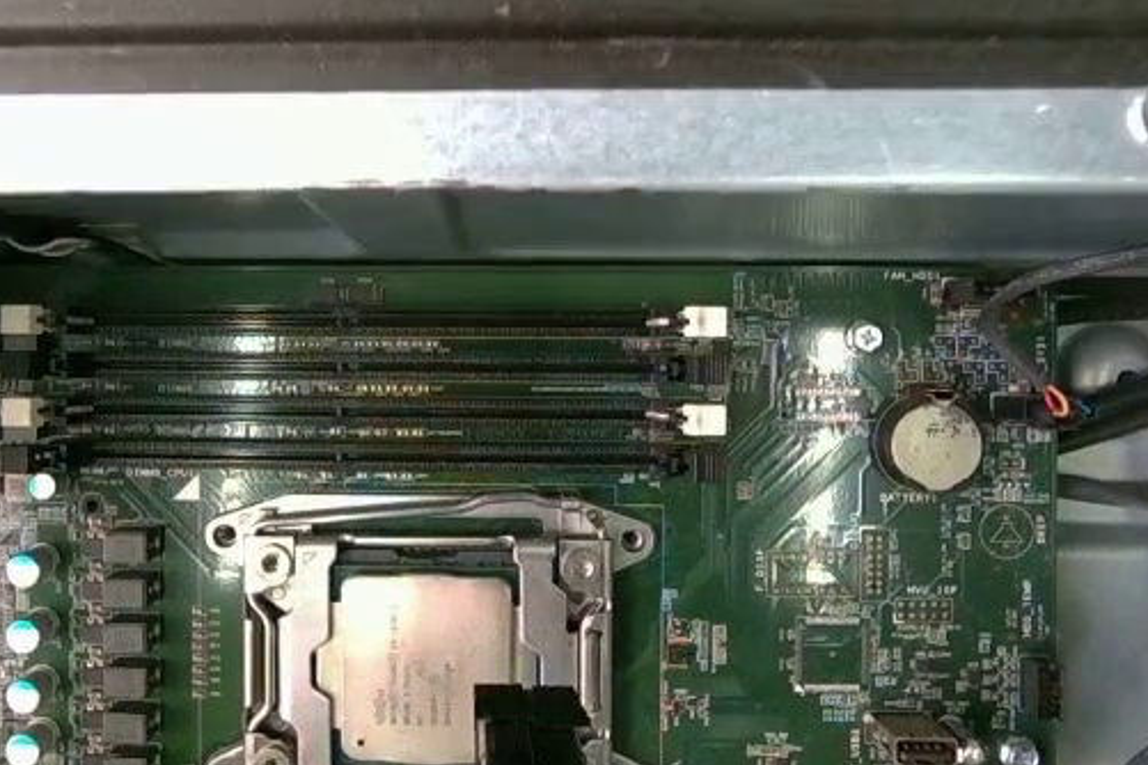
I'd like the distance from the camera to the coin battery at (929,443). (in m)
around 0.199m
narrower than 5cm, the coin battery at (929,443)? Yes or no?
yes
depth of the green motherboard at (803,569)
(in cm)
around 20.6cm
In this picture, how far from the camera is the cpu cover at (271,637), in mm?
around 206mm
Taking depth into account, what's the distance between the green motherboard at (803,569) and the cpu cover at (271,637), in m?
around 0.122m
